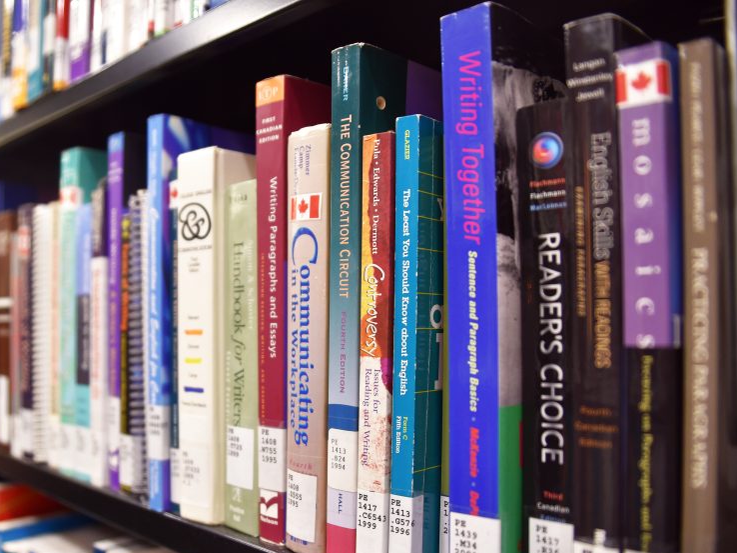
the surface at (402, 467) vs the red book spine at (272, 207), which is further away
The red book spine at (272, 207).
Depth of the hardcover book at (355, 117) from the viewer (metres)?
~0.469 metres.
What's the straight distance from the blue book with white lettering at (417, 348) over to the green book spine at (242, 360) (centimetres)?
~13.6 centimetres.
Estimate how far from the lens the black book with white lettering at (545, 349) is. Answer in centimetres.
~40.7 centimetres.
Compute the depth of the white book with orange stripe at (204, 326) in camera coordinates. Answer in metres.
~0.555 metres.
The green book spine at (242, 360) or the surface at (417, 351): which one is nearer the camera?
The surface at (417, 351).
